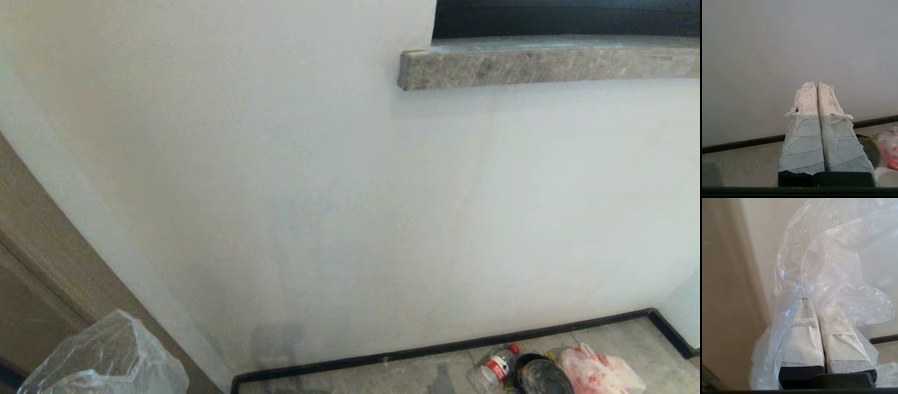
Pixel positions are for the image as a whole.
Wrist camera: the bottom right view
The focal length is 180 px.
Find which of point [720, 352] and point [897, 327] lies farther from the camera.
point [897, 327]
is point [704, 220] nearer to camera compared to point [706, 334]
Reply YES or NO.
YES
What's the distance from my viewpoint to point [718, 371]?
52.1 cm
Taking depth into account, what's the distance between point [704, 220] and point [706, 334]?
25.4 cm
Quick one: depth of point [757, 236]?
40.5 cm
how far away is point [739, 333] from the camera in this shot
39.5 cm
